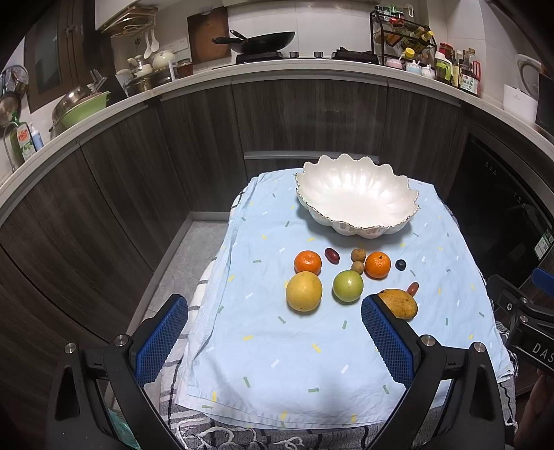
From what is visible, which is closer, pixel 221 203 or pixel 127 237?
pixel 127 237

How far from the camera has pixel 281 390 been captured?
0.23 metres

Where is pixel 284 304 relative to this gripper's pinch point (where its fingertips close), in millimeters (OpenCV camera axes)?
(16, 72, 191)

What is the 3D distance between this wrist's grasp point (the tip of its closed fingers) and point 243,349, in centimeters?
19.5

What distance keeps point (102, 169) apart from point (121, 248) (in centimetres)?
30.3

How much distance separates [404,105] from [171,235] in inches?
47.62

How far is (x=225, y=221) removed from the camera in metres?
1.20

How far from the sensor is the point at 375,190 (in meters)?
0.50

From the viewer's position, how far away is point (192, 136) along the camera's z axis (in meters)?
0.83

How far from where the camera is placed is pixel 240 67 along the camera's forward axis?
1.890 feet

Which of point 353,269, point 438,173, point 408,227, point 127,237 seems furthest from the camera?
point 438,173

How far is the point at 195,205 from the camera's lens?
3.712ft

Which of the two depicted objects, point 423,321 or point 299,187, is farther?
point 299,187

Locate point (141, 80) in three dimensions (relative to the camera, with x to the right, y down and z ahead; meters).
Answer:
(-0.844, -0.985, 0.880)

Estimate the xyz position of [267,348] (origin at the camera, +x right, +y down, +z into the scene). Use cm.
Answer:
(-1.0, 15.9, 27.2)

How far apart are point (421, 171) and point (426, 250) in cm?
61.4

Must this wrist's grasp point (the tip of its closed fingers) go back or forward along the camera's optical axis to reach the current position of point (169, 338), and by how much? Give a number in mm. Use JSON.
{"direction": "back", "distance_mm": 50}

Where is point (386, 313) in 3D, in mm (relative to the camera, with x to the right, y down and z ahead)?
(51, 35, 83)

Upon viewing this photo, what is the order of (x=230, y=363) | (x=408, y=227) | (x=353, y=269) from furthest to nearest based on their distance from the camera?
(x=408, y=227)
(x=353, y=269)
(x=230, y=363)

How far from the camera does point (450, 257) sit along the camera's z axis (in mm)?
336

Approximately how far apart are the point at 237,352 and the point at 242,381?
4.5cm

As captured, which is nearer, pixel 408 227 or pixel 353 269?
pixel 353 269

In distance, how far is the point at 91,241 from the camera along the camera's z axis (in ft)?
1.64

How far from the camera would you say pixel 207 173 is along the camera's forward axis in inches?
37.96

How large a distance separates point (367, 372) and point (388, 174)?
0.46m

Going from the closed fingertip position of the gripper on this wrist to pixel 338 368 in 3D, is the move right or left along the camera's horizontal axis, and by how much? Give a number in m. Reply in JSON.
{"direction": "right", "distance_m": 0.087}

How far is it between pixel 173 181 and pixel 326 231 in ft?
2.85
